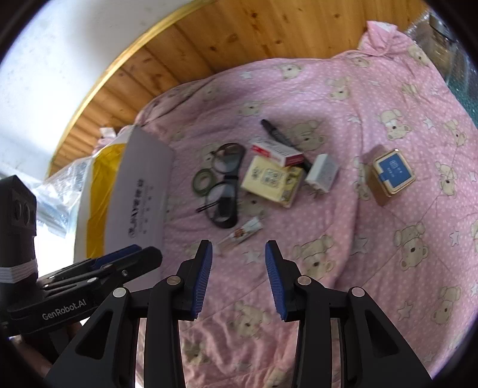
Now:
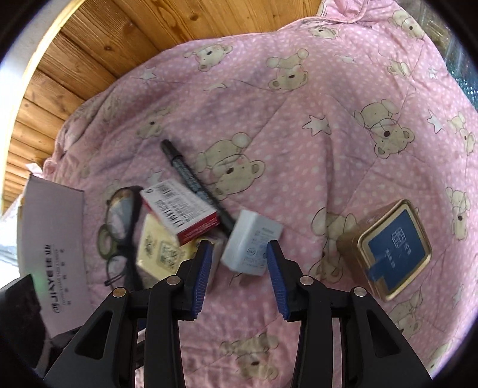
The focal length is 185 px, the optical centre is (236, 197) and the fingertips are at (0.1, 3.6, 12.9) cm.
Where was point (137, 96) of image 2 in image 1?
[237, 88]
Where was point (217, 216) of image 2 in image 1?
[303, 158]
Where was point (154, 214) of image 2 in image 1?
[265, 152]
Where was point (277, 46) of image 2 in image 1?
[332, 71]
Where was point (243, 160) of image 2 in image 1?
[314, 134]
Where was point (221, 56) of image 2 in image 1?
[297, 73]
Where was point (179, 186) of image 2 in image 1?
[278, 143]
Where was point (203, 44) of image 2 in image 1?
[284, 62]
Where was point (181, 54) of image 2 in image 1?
[269, 66]
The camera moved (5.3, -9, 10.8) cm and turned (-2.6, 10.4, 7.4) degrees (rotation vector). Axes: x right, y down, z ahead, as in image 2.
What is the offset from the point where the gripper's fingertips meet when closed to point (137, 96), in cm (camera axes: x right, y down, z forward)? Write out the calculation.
Same point in image 1: (237, 88)
Lens distortion: too large to triangulate
Depth by eye ≈ 20.8 cm
Right of the camera ≈ -14.2 cm
Down from the camera ≈ -14.6 cm
Offset = (right, down, depth) − fingertips = (-14.2, -14.6, 20.8) − (0.1, 3.6, 12.9) = (-14.3, -18.2, 7.9) cm
Would closing now pinch that exact spot? no
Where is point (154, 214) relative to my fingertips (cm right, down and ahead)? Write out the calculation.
Same point in image 1: (265, 152)
Lens distortion: small
Without the rotation = (265, 152) rotated by (2.6, -10.4, -7.4) degrees = (225, 142)
Parallax in y = 142 − 214 = -72 px
Pixels from centre = 142 − 197 = -55 px
Depth = (focal length × move down − pixels from centre × move ahead) ÷ parallax = (185 × (-9) − (-55) × 10.8) ÷ (-72) = (-1665 − (-594)) ÷ (-72) = -1071 ÷ (-72) = 14.9 cm
Right of the camera ≈ -7.1 cm
Down from the camera ≈ 1.4 cm
Offset = (right, down, depth) − fingertips = (-7.1, 1.4, 14.9) − (0.1, 3.6, 12.9) = (-7.2, -2.2, 2.0) cm
Would closing now pinch that exact spot? no
